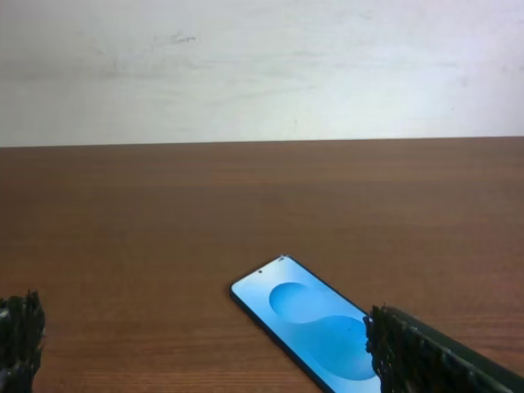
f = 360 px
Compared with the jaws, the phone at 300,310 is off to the right.
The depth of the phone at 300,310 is 300mm.
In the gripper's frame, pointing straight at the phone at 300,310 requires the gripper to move down.
